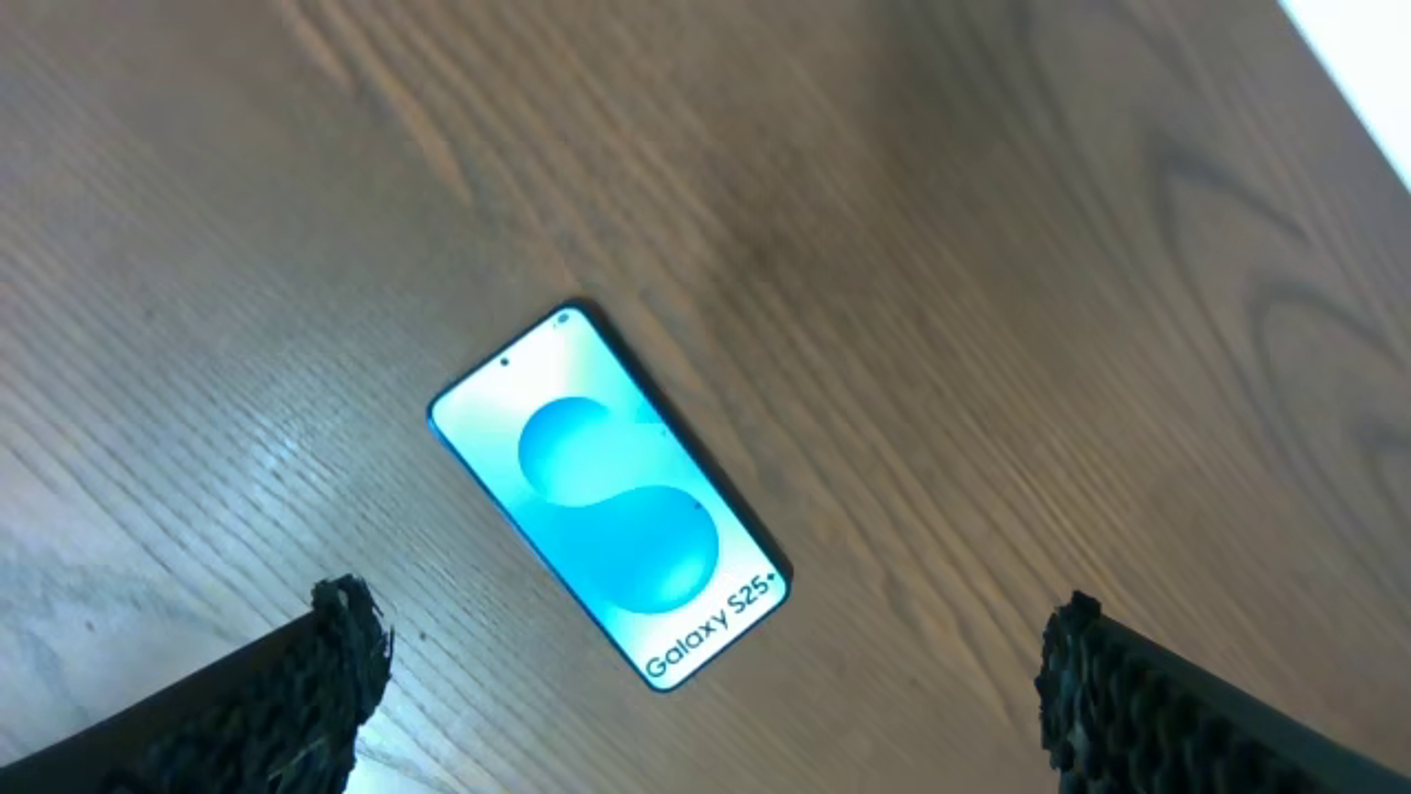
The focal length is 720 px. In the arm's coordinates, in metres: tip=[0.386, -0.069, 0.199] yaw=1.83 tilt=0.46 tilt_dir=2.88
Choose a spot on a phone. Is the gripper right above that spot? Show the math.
Phone: at (561, 426)
Spot straight below the gripper: (591, 449)
Gap right in the image ~ -0.012 m
Gap up in the image ~ 0.009 m
Image right, in the arm's axes = (cos(yaw), sin(yaw)) = (cos(1.83), sin(1.83)) = (-0.256, 0.967)
Image up, in the arm's axes = (-sin(yaw), cos(yaw)) = (-0.967, -0.256)
Move = gap right * image right + gap up * image up = -0.012 * (-0.256, 0.967) + 0.009 * (-0.967, -0.256) = (-0.006, -0.014) m
New position = tip + move = (0.386, -0.069) + (-0.006, -0.014) = (0.380, -0.083) m
Distance to move = sqrt((-0.006)**2 + (-0.014)**2) = 0.015 m
Lined up (within 0.02 m)? 0.015 < 0.02, so yes
